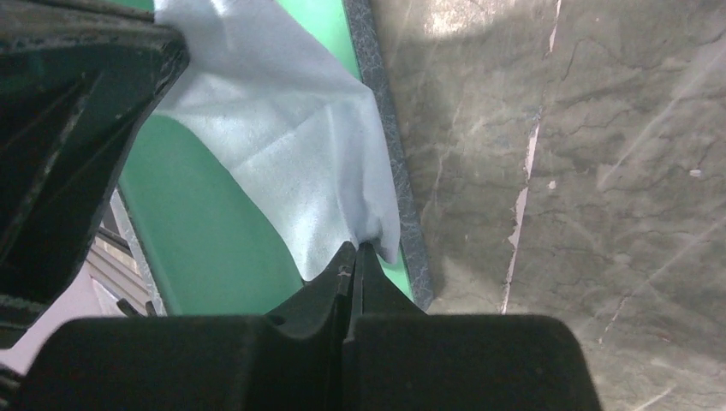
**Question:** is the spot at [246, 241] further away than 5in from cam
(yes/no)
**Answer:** Yes.

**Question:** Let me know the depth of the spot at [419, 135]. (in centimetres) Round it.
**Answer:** 15cm.

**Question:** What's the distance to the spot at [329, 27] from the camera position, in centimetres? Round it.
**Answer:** 14cm.

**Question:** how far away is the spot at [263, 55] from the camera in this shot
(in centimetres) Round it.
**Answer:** 12cm.

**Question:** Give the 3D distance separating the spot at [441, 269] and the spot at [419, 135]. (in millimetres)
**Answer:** 58mm.

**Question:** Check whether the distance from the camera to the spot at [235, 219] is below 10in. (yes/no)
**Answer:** Yes.

